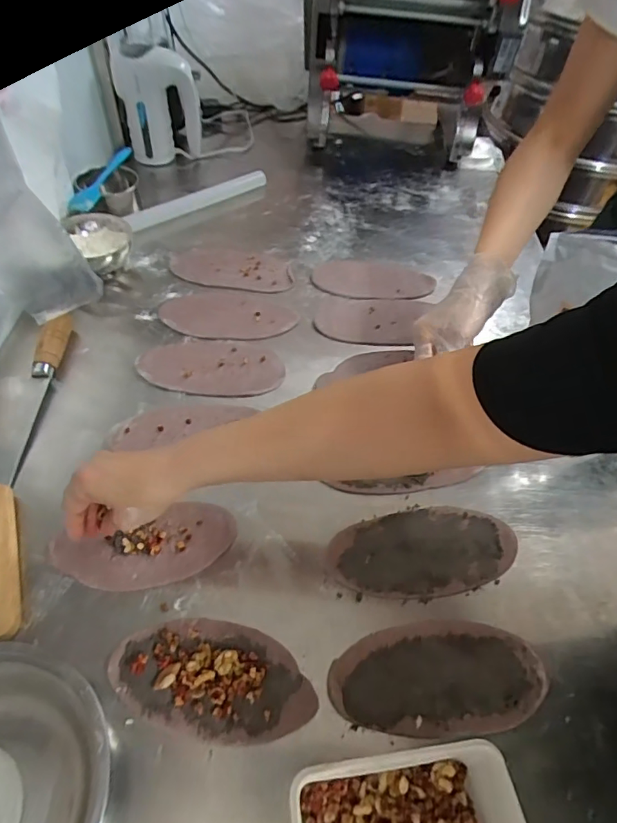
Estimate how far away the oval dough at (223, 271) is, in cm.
75.2
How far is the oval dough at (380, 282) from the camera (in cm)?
76.5
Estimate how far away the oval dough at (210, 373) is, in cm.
62.2
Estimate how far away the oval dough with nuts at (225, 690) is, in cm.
40.6
